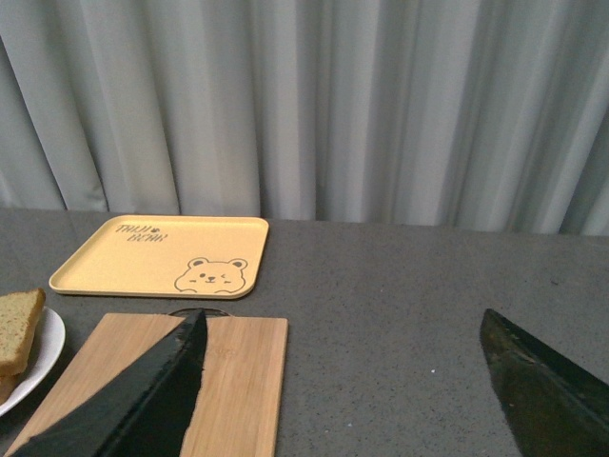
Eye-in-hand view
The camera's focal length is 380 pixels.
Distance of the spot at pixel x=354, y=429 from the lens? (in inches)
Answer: Somewhere near 14.5 inches.
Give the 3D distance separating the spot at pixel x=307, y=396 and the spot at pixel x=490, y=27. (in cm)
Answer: Roughly 59.7 centimeters in a straight line.
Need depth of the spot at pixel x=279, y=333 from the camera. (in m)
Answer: Around 0.458 meters.
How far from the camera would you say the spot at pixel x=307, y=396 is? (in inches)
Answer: About 15.7 inches from the camera.
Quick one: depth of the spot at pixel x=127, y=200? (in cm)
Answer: Approximately 74.5 centimeters.
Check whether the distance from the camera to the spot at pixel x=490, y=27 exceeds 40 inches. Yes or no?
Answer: no
